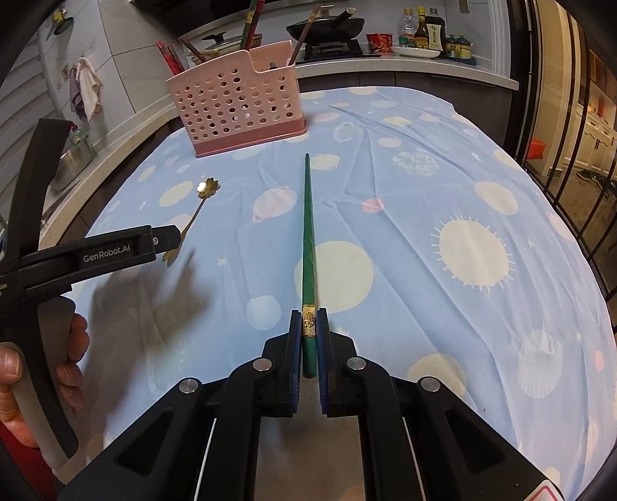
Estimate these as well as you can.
If I drew a straight line from point (270, 362) to point (267, 392), how long would it be, in cm?
1.1 cm.
If I drew a straight line from point (434, 261) to point (307, 303), how long would it be, in cm?
9.0 cm.
If I drew a straight line from point (467, 244) to point (175, 201), how long would it be, in cm?
30.7 cm.
Give me the range from the camera to point (434, 261). Use cm.
14.6 cm.
